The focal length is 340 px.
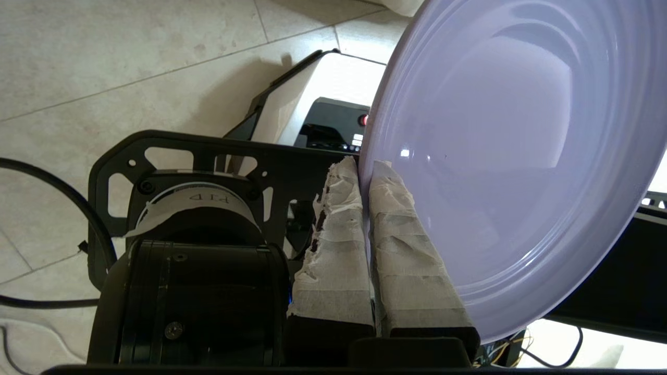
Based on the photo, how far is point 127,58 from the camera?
2.454 ft

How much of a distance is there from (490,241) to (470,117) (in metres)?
0.083

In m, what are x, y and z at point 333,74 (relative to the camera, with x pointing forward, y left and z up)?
(0.673, -0.001, 0.233)

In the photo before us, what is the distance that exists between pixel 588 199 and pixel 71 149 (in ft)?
3.069

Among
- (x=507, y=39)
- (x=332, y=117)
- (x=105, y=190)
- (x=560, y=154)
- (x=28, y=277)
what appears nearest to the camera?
(x=507, y=39)

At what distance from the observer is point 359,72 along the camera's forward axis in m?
0.690

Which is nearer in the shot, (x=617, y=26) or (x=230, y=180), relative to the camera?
(x=617, y=26)

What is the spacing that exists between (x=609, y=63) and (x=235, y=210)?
229 mm

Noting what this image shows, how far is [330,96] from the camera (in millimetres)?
686

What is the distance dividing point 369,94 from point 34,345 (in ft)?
3.430

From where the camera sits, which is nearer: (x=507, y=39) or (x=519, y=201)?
(x=507, y=39)

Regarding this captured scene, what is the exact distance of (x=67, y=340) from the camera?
0.895m

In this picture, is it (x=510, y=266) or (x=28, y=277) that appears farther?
(x=28, y=277)

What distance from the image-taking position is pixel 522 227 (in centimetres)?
21.4

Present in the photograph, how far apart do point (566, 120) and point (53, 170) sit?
3.223 ft

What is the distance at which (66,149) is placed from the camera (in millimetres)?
757

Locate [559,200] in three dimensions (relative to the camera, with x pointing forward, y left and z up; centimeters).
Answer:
(21.3, -14.3, -0.5)

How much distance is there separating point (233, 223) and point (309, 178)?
4.47 inches

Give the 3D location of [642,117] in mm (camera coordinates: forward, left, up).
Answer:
(189, -174, 42)

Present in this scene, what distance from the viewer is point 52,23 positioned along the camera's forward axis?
68.6 cm

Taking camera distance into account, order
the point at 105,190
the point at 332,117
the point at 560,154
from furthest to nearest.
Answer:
the point at 332,117, the point at 105,190, the point at 560,154

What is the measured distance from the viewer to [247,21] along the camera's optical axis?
0.808m

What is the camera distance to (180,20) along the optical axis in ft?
2.493
